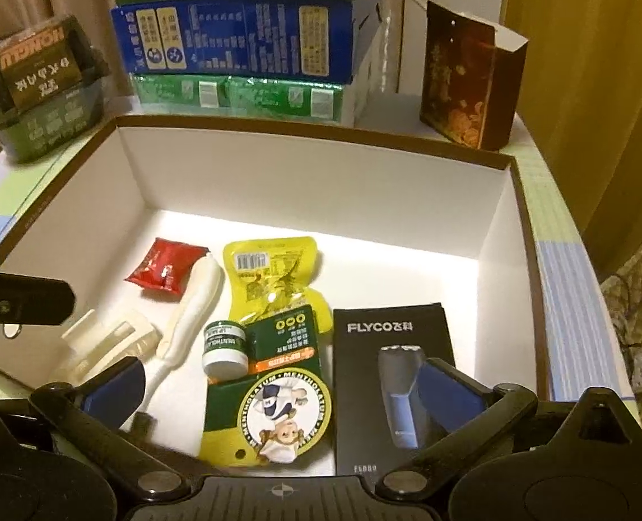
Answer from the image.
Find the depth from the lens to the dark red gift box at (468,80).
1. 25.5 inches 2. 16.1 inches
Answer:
2
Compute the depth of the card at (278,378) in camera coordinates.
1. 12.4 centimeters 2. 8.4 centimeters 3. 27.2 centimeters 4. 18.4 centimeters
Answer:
3
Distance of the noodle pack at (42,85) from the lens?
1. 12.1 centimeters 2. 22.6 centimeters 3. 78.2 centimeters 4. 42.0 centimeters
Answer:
4
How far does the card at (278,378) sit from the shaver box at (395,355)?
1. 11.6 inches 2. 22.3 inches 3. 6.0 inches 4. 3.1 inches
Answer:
4
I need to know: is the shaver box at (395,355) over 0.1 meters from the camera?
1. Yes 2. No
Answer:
1
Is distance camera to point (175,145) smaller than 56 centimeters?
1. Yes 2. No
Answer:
1
